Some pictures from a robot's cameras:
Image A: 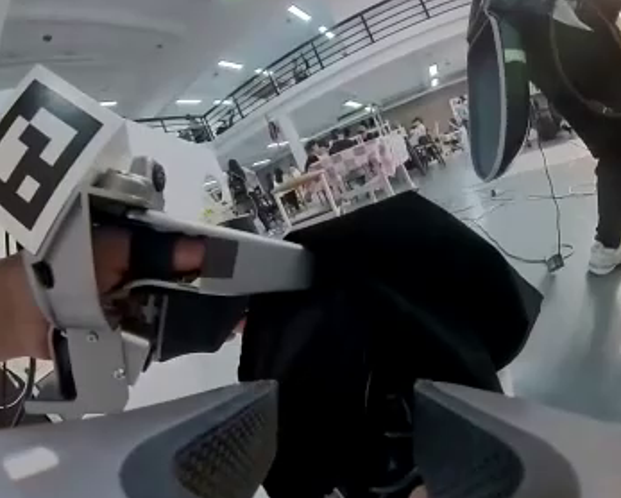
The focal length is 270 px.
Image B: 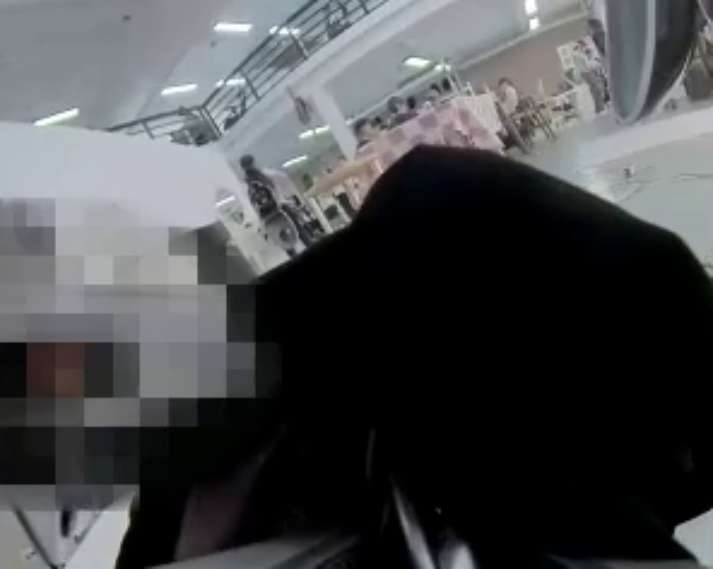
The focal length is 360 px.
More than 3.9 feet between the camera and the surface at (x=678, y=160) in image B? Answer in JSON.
{"estimate": true}

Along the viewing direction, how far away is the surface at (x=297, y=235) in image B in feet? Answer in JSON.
{"estimate_ft": 13.9}

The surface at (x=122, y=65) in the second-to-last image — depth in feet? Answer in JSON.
{"estimate_ft": 18.2}

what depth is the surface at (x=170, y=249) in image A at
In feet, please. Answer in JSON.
{"estimate_ft": 0.4}

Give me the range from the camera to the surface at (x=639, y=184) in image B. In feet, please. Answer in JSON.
{"estimate_ft": 5.1}

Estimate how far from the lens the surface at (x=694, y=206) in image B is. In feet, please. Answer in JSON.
{"estimate_ft": 3.5}

